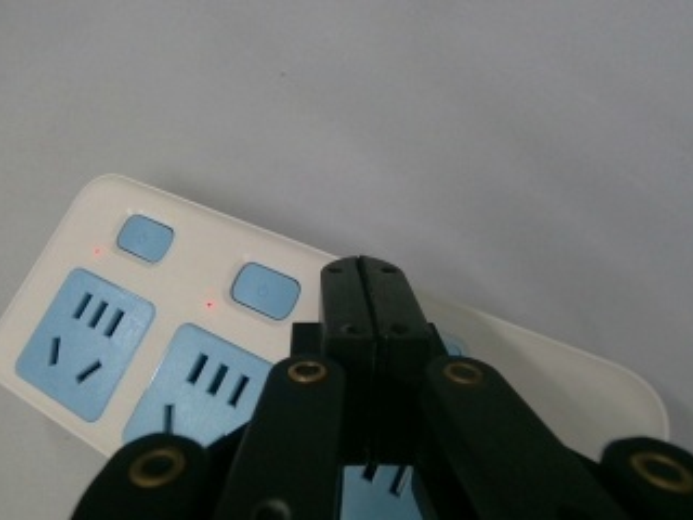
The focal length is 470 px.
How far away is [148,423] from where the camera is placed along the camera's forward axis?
0.372ft

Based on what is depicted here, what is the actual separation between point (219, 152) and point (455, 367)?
0.13m

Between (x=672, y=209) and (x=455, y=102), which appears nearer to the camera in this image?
(x=672, y=209)

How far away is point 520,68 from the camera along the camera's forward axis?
0.532 feet

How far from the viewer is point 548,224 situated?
0.468ft

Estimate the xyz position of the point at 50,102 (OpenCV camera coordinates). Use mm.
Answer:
(-133, -71, 201)

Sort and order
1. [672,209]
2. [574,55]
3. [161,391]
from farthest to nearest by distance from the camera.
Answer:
[574,55], [672,209], [161,391]

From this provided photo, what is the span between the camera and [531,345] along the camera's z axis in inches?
4.20

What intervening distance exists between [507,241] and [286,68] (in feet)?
0.35

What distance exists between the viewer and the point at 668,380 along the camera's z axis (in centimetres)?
12.4

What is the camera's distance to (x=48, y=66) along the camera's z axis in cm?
21.0

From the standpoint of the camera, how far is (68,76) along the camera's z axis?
8.06 inches

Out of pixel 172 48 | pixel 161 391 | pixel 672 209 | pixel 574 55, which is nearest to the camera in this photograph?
pixel 161 391

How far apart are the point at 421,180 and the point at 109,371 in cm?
10.9

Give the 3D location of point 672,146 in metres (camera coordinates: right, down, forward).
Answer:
(0.094, -0.033, 0.144)

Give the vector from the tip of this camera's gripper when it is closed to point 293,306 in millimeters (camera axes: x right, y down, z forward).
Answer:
(-13, 5, 5)

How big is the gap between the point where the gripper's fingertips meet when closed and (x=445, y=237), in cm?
4.8

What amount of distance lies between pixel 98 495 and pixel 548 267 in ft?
0.41

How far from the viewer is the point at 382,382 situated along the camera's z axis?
2.92 inches

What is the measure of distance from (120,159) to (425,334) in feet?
0.52

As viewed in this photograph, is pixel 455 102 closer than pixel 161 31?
Yes

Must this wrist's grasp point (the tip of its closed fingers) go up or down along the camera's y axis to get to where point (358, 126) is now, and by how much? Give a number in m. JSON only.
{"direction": "up", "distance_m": 0.053}

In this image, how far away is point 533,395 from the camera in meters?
0.10

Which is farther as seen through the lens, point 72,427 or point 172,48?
point 172,48

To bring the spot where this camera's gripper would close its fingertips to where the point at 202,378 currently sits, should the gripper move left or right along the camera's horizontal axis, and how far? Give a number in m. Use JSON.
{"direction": "left", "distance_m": 0.036}

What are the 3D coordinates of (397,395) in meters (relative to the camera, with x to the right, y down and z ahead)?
(0.008, 0.021, 0.075)

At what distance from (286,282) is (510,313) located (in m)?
0.06
